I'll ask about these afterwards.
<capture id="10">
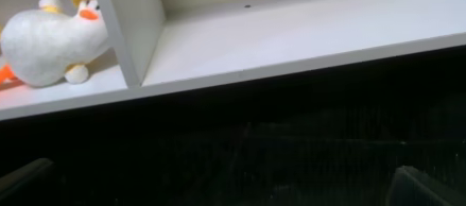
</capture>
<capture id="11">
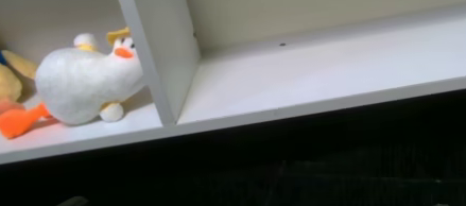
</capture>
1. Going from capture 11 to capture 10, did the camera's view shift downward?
yes
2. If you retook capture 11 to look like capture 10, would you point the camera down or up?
down
